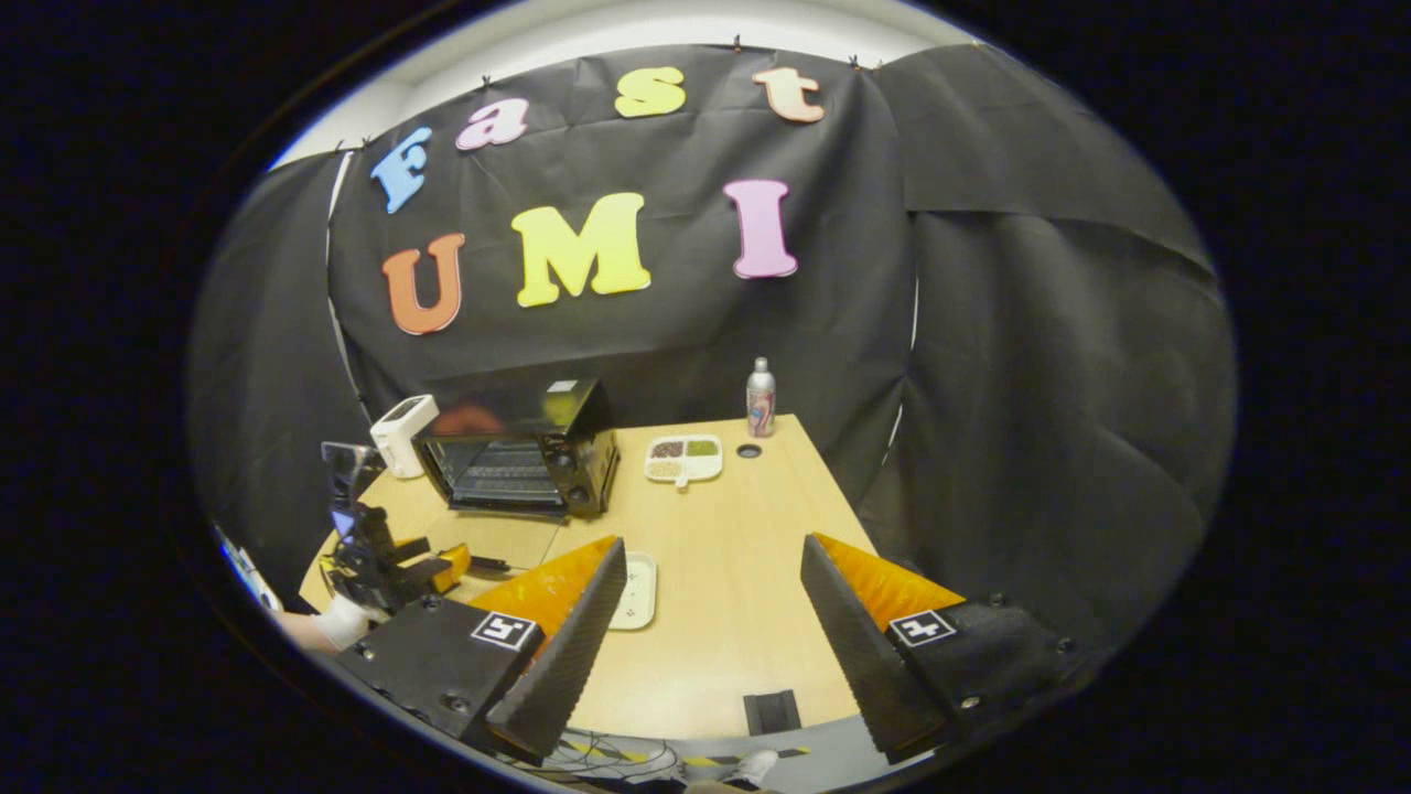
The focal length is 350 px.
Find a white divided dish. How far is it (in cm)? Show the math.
Location: (678, 467)
Edge pixels: (644, 462), (722, 462)
Span in pixels = 722 - 644 = 78 px
Physical span: about 15.8 cm
Depth = focal length * physical span / span in pixels = 350 * 15.8 / 78 = 70.9 cm
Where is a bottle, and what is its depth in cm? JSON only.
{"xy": [762, 382], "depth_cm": 73.7}
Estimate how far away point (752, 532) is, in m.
0.509
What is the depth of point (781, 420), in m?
0.847
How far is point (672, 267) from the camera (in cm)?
81.1
